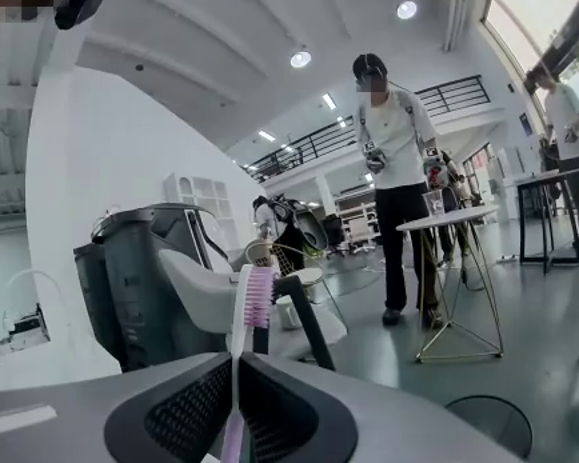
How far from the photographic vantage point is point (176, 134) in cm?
273.7

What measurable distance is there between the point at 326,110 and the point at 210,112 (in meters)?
3.606

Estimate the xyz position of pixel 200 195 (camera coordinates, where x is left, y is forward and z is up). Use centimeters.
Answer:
(116.8, 254.3, 51.1)

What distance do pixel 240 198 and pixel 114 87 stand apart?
108.12 inches

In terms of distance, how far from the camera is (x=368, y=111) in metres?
1.185

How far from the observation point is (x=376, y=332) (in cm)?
123.1

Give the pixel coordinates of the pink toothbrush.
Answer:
(230, 452)

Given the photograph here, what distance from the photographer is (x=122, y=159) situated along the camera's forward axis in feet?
5.879

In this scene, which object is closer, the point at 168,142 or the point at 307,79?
the point at 168,142

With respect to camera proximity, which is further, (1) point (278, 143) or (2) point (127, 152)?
(1) point (278, 143)

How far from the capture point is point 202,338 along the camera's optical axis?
2.683 feet

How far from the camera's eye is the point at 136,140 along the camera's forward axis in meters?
2.042

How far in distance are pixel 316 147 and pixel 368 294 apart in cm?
497.6

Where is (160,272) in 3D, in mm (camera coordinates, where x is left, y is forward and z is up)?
(556, 751, -174)

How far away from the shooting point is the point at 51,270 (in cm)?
56.2

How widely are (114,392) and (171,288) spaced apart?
87.8 cm

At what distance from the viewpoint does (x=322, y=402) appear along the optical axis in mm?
60

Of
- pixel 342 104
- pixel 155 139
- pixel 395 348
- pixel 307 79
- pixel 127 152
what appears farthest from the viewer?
pixel 342 104
